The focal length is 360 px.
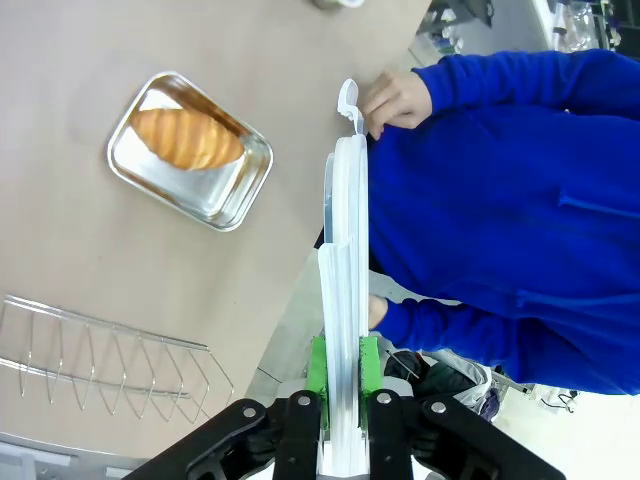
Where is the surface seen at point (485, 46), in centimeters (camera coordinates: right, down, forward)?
(135.0, -165.6, 241.0)

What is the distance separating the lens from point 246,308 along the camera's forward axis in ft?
1.768

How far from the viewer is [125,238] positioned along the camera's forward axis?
1.298 ft

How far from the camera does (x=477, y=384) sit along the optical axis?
70.94 inches

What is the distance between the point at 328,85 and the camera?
53.2cm

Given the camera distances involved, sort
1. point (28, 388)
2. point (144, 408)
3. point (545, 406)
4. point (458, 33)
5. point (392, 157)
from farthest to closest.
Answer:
point (545, 406)
point (458, 33)
point (392, 157)
point (144, 408)
point (28, 388)

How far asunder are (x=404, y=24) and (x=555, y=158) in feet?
1.365

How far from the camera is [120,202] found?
38.2cm

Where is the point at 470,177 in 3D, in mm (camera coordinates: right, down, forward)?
(210, -101, 470)

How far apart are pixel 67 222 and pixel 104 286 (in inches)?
3.63

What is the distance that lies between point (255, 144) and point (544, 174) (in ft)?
1.222

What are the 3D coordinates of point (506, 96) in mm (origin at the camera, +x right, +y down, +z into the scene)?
(285, -234, 467)

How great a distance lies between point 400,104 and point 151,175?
35.2cm

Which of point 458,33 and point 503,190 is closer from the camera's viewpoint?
point 503,190

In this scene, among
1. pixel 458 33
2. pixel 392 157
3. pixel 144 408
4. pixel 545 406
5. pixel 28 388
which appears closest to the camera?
pixel 28 388

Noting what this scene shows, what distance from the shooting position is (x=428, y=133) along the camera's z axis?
530 mm

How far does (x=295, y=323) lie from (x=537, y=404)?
14.193ft

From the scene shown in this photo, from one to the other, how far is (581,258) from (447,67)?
33.1 centimetres

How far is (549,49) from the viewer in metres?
1.196

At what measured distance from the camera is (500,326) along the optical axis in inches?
20.57

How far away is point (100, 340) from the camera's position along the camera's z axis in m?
0.396

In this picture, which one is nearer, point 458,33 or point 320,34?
point 320,34

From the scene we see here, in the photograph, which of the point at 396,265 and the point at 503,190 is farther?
the point at 396,265
